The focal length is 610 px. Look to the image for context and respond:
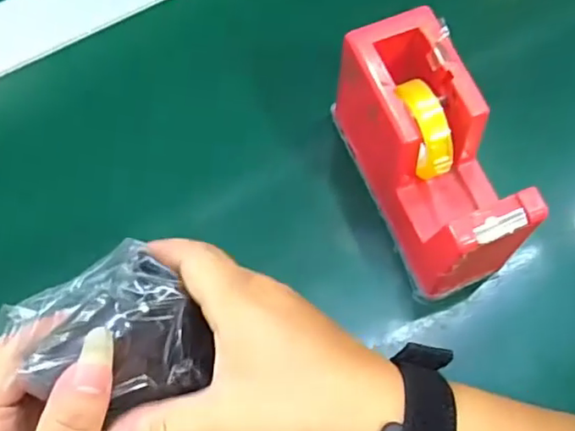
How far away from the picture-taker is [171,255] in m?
0.258

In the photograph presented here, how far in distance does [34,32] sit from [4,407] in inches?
10.26

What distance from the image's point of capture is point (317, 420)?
220 millimetres

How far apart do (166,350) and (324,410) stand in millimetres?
69

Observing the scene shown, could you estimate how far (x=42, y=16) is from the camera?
15.97 inches

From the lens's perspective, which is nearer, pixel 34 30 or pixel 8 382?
pixel 8 382

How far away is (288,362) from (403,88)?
0.145 m

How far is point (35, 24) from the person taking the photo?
1.327 ft

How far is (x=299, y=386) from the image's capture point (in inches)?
8.81

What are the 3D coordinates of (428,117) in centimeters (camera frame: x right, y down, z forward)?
(6.6, -4.5, 28.4)

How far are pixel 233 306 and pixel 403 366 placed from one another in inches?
2.99

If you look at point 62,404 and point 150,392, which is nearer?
point 62,404

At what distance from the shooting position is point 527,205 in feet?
0.892

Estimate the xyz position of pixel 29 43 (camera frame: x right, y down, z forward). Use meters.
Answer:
(-0.160, -0.106, 0.402)

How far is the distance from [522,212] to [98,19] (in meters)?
0.292

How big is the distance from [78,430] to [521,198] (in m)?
0.209

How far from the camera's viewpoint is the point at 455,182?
1.065 feet

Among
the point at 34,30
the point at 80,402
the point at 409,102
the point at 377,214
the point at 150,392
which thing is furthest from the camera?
the point at 34,30

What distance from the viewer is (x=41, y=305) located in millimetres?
242

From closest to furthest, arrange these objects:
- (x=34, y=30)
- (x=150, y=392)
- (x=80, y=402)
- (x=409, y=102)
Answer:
(x=80, y=402) → (x=150, y=392) → (x=409, y=102) → (x=34, y=30)

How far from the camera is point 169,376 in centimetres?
24.3

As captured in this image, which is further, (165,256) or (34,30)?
(34,30)

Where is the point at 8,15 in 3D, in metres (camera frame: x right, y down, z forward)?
(-0.174, -0.124, 0.405)
